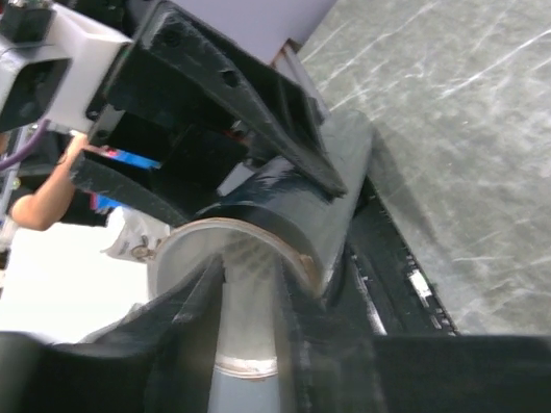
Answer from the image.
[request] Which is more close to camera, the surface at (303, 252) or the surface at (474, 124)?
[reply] the surface at (303, 252)
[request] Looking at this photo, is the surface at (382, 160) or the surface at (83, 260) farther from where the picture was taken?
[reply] the surface at (83, 260)
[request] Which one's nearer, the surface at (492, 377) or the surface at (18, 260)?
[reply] the surface at (492, 377)
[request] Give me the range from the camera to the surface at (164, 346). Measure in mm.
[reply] 68 mm
